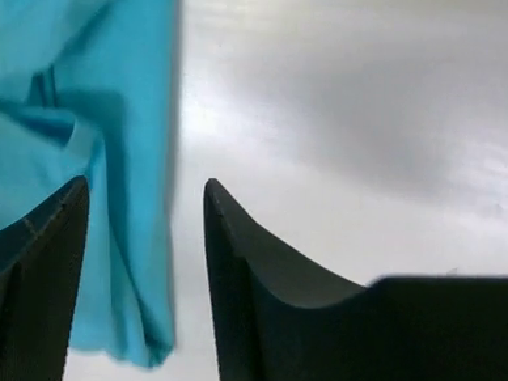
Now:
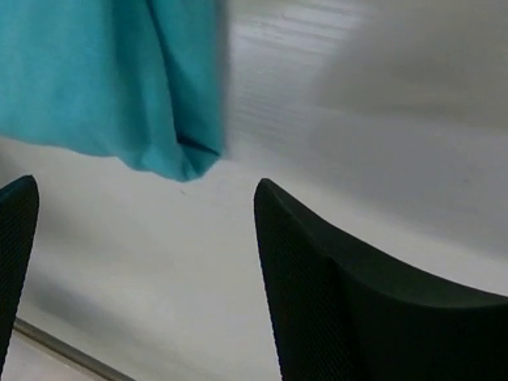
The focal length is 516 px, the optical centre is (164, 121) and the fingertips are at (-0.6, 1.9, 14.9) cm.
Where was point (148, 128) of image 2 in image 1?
[128, 337]
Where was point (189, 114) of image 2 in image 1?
[152, 327]
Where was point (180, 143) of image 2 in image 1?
[147, 345]
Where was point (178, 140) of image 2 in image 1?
[146, 343]
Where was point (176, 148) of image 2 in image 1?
[145, 348]
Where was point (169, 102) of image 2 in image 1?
[140, 321]
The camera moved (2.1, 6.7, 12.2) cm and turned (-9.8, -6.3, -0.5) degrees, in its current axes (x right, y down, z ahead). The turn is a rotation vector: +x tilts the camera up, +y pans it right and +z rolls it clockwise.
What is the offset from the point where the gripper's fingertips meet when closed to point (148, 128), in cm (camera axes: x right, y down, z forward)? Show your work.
Match in image 1: (128, 337)
Lens distortion: small
Without the rotation = (128, 337) rotated by (9.8, 6.3, 0.5) degrees = (184, 239)
Parallax in y = 239 - 128 = 111 px
Pixels from centre = 239 - 121 = 118 px
Depth = (focal length * move down - pixels from centre * move ahead) / parallax = (516 * 6.7 - 118 * 12.2) / 111 = (3457.2 - 1439.6) / 111 = 2017.6 / 111 = 18.2 cm
Right of the camera = (x - centre x) * depth / focal length = (148 - 164) * 18.2 / 516 = -0.6 cm
Down from the camera = (y - centre y) * depth / focal length = (128 - 121) * 18.2 / 516 = 0.2 cm
Offset = (right, down, depth) - fingertips = (-0.6, 0.2, 18.2) - (-0.6, 1.9, 14.9) = (0.0, -1.7, 3.3) cm
Is that point where the fingertips would close? no
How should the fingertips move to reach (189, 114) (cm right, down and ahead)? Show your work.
Match in image 1: (152, 327)
Lens distortion: small
Without the rotation = (152, 327) rotated by (9.8, 6.3, 0.5) degrees = (207, 231)
Parallax in y = 231 - 114 = 117 px
Pixels from centre = 231 - 121 = 110 px
Depth = (focal length * move down - pixels from centre * move ahead) / parallax = (516 * 6.7 - 110 * 12.2) / 117 = (3457.2 - 1342) / 117 = 2115.2 / 117 = 18.1 cm
Right of the camera = (x - centre x) * depth / focal length = (189 - 164) * 18.1 / 516 = 0.9 cm
Down from the camera = (y - centre y) * depth / focal length = (114 - 121) * 18.1 / 516 = -0.2 cm
Offset = (right, down, depth) - fingertips = (0.9, -0.2, 18.1) - (-0.6, 1.9, 14.9) = (1.5, -2.1, 3.2) cm
Is that point where the fingertips would close? no
